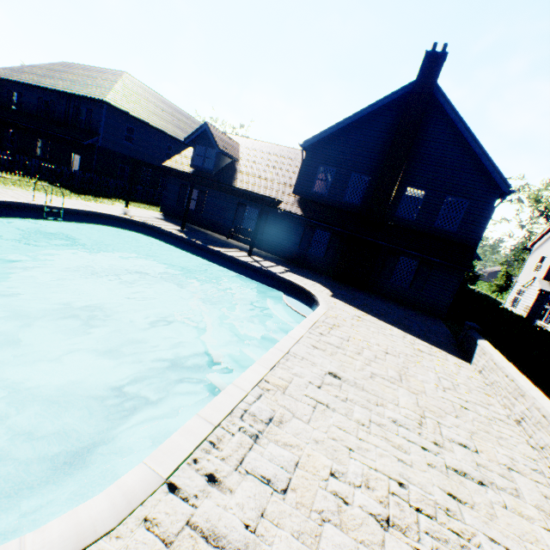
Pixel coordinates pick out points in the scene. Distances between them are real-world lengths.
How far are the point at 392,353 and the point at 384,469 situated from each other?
4.43m

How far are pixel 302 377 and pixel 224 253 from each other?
959cm

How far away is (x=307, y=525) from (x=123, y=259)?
15928 mm

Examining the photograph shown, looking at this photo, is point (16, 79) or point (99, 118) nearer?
point (99, 118)

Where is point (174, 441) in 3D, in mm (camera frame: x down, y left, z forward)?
(1799, 1083, 2975)

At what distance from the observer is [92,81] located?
2558cm

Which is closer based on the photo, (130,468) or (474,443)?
(474,443)

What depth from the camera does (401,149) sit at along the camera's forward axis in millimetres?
14180

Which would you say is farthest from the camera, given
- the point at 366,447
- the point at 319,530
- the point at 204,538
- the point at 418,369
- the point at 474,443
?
the point at 418,369

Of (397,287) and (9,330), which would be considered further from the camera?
(397,287)

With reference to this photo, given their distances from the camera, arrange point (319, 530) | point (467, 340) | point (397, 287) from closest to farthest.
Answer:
point (319, 530) → point (467, 340) → point (397, 287)

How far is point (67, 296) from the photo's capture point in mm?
10211

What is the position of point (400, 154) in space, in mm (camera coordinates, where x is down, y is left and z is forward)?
(-6239, -6506, 14211)

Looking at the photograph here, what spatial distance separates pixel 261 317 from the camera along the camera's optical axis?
35.1 ft

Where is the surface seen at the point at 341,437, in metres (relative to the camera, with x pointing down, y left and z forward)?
(2.28, -0.93, 3.86)

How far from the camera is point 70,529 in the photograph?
2.03m

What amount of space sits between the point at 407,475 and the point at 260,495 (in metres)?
2.07

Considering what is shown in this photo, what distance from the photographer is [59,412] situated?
5684 millimetres

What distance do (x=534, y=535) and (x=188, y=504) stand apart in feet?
13.4

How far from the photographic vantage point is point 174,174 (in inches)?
651

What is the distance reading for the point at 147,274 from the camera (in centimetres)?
1486

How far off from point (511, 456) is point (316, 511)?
13.5ft

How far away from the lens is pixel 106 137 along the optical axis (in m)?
23.3
